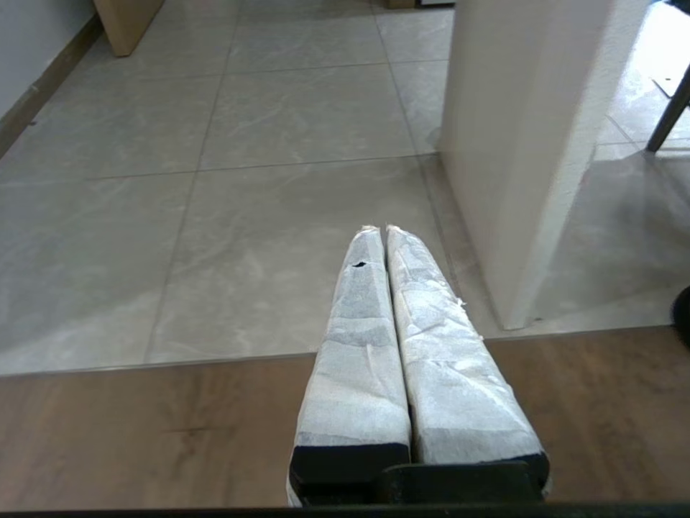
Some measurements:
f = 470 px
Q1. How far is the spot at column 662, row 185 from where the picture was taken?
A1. 46.1in

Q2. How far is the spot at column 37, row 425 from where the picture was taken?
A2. 30.6in

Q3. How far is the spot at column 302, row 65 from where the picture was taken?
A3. 68.3in

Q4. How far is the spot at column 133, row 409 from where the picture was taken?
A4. 31.2in

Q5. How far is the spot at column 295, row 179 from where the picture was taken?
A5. 48.7in

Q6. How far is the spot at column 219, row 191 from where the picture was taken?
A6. 47.8in

